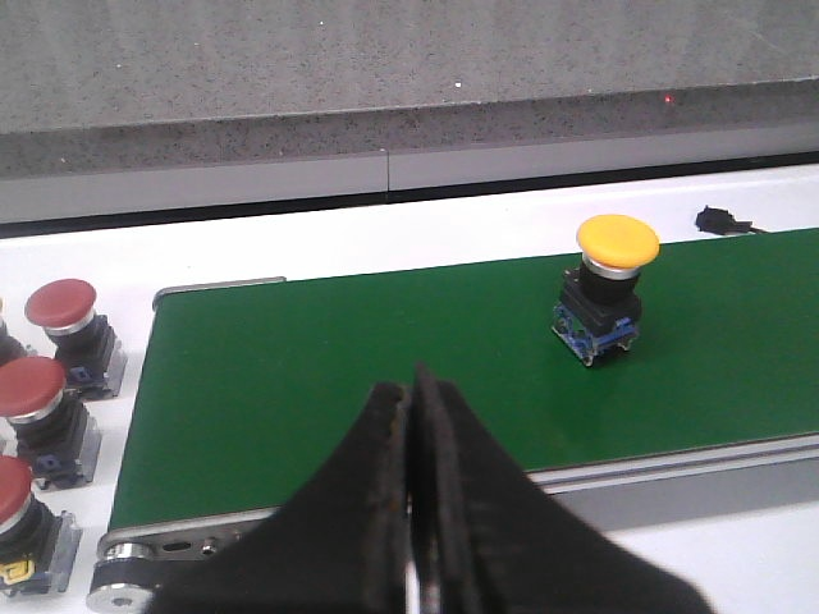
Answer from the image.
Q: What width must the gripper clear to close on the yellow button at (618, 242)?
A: 3.7cm.
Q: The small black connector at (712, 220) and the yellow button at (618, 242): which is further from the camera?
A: The small black connector.
